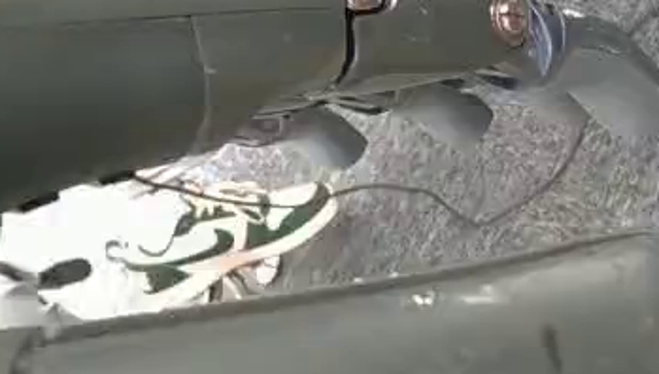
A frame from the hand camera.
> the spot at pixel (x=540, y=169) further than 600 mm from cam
Yes
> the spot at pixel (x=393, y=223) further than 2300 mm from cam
No
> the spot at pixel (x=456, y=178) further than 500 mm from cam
Yes
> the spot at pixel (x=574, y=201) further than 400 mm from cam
Yes
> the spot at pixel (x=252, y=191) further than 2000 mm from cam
No
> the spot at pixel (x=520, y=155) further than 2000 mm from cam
No
